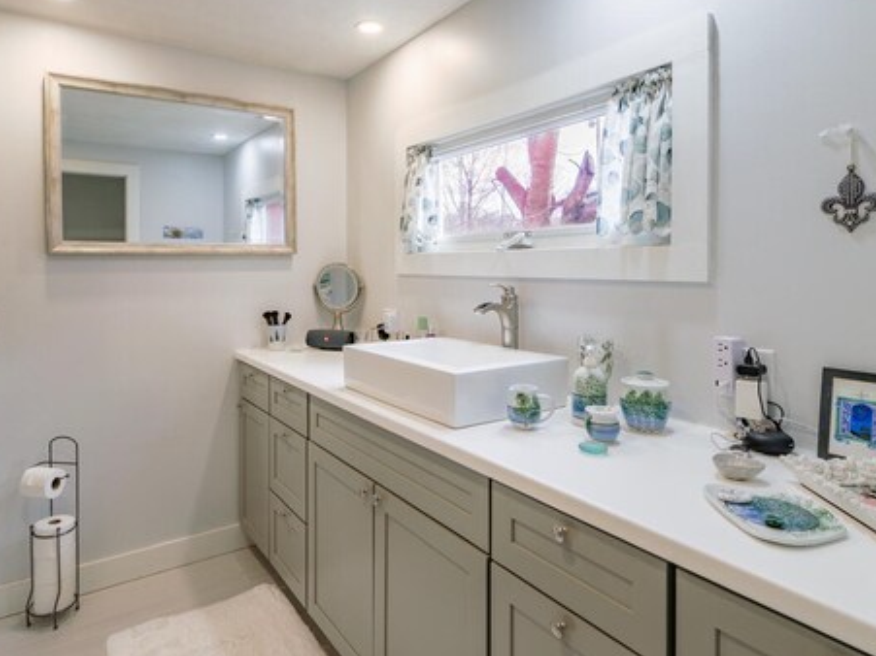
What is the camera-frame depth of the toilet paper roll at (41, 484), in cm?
201.4
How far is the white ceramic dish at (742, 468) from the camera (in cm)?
104.9
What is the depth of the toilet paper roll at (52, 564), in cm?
207.2
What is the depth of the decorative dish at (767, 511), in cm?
87.4
